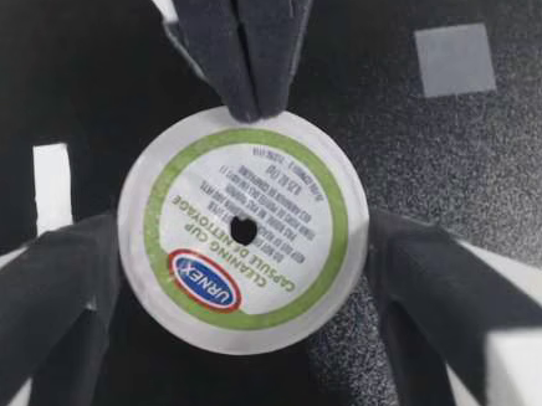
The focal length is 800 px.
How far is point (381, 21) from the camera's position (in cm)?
20.2

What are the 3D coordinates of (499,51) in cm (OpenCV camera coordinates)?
(5.8, -3.9, 20.1)

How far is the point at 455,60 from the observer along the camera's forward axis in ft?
0.659

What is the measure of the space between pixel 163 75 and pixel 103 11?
2.3cm

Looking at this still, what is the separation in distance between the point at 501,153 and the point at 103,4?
10.7 centimetres

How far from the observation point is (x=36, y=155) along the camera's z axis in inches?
7.72

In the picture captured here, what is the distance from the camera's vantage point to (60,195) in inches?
7.66

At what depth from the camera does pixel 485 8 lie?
0.203 metres

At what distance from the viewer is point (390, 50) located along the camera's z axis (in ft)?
0.659

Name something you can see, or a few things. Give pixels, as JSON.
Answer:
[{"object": "capsule", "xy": [245, 229]}]

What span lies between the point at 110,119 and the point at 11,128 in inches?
0.97

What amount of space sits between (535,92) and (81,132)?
0.375 feet

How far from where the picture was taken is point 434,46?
0.661ft

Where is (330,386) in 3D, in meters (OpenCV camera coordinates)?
(0.014, 0.044, 0.189)

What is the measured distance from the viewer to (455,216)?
0.195 meters
